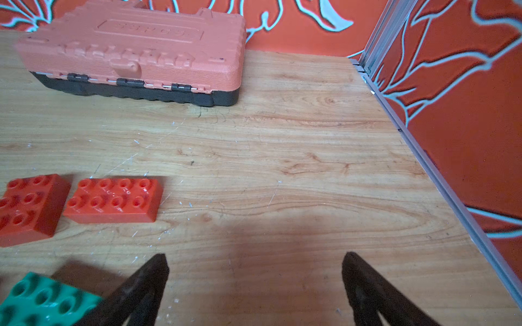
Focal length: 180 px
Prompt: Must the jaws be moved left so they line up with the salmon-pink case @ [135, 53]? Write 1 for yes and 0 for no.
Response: 1

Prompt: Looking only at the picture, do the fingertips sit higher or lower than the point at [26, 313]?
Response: In the picture, the fingertips appear higher than the point at [26, 313].

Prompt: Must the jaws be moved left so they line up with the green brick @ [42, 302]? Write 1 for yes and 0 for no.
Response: 1

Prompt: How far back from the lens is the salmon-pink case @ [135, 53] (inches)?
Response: Looks like 8.5 in.

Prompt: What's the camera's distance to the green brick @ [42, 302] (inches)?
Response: Estimated at 4.4 in.

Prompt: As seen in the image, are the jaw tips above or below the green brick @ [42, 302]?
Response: In the image, the jaw tips are above the green brick @ [42, 302].

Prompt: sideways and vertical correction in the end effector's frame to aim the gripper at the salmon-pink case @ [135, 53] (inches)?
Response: The gripper should go 5.7 in left and 3.8 in up.

